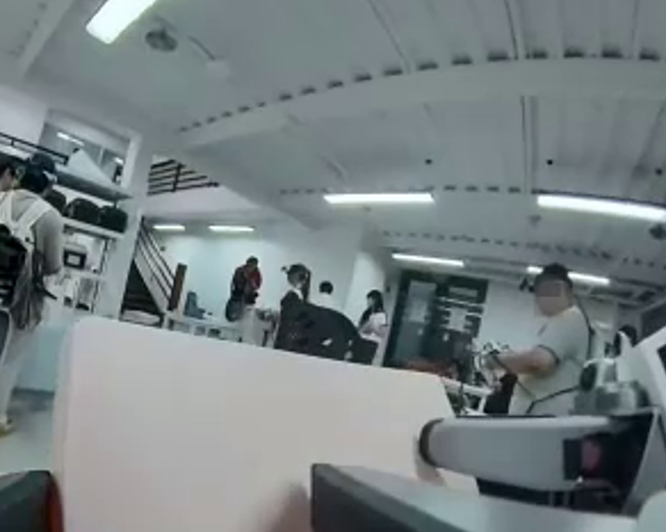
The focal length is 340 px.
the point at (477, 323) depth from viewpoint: 5.76 meters
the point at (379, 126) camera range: 3.24 meters
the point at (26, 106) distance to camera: 4.64 meters
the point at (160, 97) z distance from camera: 2.91 meters
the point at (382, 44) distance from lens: 2.25 meters
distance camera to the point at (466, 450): 0.16 meters
